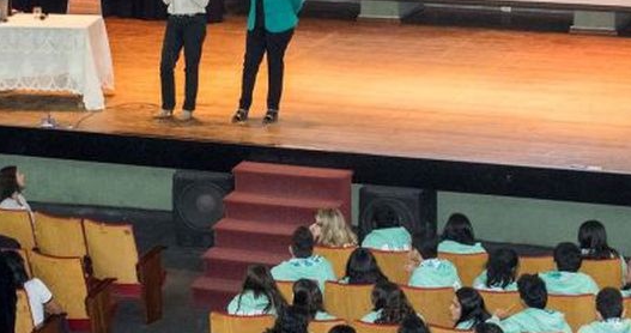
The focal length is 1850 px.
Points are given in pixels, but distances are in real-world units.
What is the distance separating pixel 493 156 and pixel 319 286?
2.89m

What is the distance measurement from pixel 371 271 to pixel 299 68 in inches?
220

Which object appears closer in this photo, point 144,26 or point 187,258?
point 187,258

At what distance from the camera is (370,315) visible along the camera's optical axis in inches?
356

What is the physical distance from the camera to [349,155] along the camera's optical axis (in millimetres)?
11987

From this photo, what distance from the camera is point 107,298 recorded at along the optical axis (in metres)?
10.1

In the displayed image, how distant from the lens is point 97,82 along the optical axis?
1330cm

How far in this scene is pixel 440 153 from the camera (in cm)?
1197

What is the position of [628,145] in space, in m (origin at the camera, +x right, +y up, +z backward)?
(2.05, 0.14, -12.27)

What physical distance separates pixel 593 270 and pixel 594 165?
5.83ft

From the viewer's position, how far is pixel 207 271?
11.6m

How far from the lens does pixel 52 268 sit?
32.8ft

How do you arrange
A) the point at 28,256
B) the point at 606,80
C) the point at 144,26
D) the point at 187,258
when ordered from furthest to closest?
the point at 144,26 > the point at 606,80 > the point at 187,258 > the point at 28,256

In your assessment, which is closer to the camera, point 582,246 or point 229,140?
point 582,246

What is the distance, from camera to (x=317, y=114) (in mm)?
13211

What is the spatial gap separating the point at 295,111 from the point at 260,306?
4384mm

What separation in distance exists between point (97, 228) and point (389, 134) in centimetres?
277

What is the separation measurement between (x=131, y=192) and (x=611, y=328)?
5.25m

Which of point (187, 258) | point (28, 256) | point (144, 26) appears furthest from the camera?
point (144, 26)

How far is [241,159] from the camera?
12.2m

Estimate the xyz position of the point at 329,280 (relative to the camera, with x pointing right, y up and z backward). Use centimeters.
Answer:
(7, -60, -972)

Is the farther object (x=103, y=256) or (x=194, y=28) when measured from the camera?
(x=194, y=28)

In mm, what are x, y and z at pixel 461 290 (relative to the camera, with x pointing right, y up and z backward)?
(682, -580, -8704)
